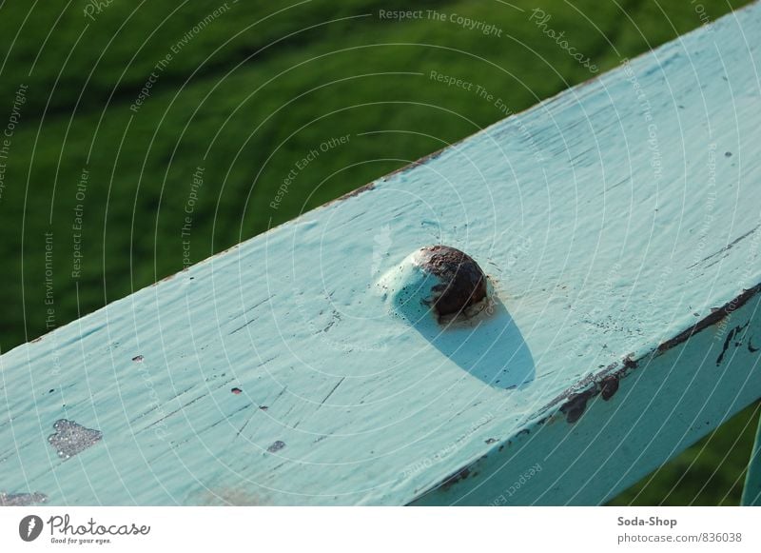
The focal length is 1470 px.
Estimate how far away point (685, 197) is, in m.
0.352
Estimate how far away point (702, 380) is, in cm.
33.0
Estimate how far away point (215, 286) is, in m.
0.330
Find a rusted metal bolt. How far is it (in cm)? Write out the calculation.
Location: (436, 286)
Edge pixels: (379, 286), (488, 285)
Apparent size = √((488 - 379)² + (286 - 285)²) = 109 px
Real size ≈ 2.4 cm
Depth = focal length · real size / apparent size = 1470 · 2.4 / 109 = 32.4 cm
